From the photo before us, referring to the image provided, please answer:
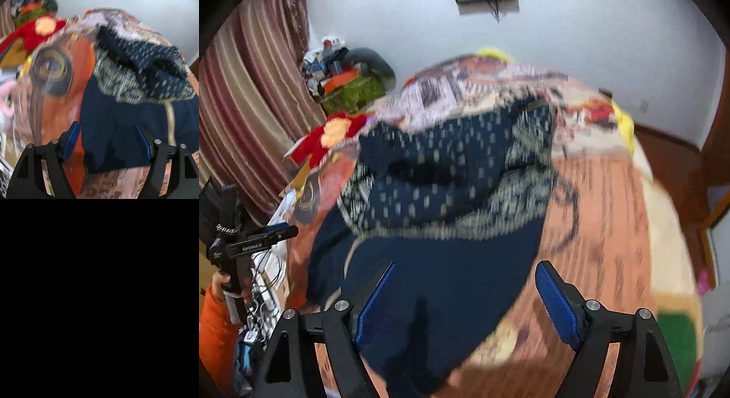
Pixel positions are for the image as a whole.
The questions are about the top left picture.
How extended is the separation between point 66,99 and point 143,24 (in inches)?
31.26

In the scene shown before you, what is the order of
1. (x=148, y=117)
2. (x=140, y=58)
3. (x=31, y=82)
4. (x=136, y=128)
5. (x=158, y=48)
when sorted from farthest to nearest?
(x=158, y=48), (x=140, y=58), (x=148, y=117), (x=31, y=82), (x=136, y=128)

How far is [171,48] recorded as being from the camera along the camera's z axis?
31.7cm

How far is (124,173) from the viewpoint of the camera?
0.147 m

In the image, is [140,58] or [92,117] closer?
[92,117]

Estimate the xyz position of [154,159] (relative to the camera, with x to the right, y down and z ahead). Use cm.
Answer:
(4.1, 4.7, 5.2)

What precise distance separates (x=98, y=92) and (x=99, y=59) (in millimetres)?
100

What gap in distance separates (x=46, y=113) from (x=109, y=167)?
0.528 ft

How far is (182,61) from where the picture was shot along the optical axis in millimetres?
296

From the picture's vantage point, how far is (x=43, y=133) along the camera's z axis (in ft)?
0.463

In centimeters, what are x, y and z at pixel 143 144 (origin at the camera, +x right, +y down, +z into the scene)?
(4.0, 4.1, 7.2)

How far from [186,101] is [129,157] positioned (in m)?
0.205

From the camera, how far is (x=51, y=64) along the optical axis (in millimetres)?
170

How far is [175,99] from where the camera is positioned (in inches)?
7.07

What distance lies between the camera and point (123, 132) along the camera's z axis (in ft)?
0.582

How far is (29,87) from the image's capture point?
14.5 centimetres

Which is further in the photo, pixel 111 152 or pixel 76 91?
pixel 76 91
